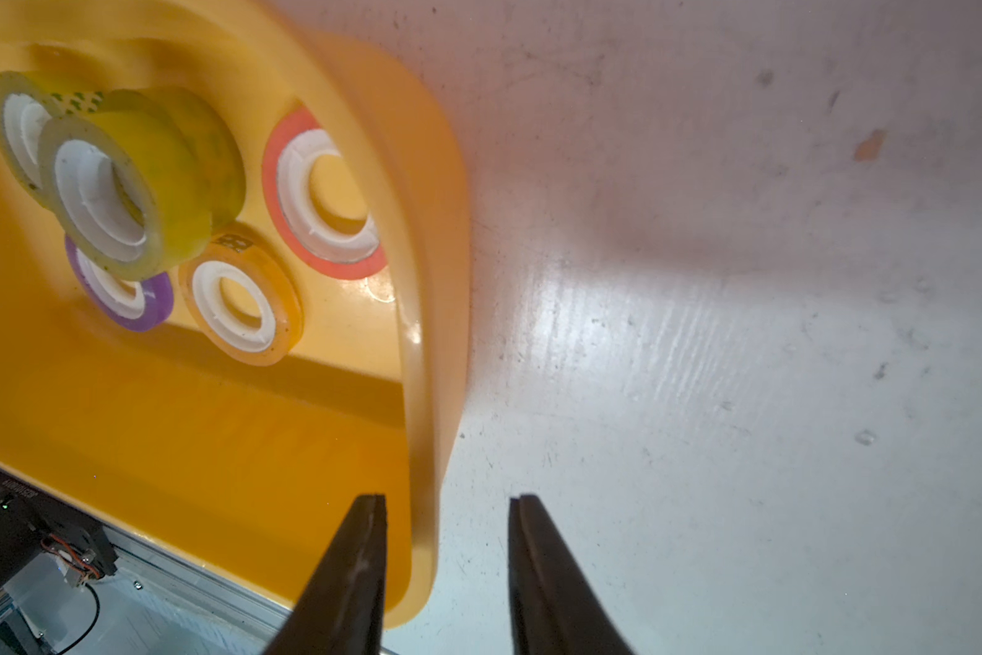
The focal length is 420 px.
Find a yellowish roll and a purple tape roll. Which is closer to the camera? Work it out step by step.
Yellowish roll: at (31, 99), depth ~ 14.4 cm
Purple tape roll: at (138, 310), depth ~ 19.6 cm
Compare the depths: 14.4 < 19.6
Answer: yellowish roll
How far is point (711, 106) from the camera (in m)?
0.098
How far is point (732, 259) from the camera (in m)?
0.110
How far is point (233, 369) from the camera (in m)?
0.200
